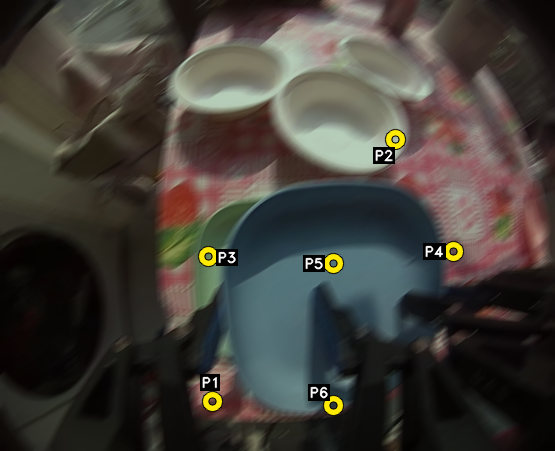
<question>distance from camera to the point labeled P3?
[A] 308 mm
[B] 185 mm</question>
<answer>B</answer>
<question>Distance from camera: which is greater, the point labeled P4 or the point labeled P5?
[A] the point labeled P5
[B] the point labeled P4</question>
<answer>B</answer>
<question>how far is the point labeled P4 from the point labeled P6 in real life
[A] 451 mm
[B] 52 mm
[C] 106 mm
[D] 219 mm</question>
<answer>D</answer>
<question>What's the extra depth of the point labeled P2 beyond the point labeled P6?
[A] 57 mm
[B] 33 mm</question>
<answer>A</answer>
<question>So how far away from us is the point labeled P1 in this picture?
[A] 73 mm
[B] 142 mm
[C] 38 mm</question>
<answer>B</answer>
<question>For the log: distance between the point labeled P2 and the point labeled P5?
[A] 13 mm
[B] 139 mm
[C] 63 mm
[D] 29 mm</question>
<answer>B</answer>
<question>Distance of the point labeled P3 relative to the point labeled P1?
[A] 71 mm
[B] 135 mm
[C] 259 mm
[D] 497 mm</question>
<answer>B</answer>
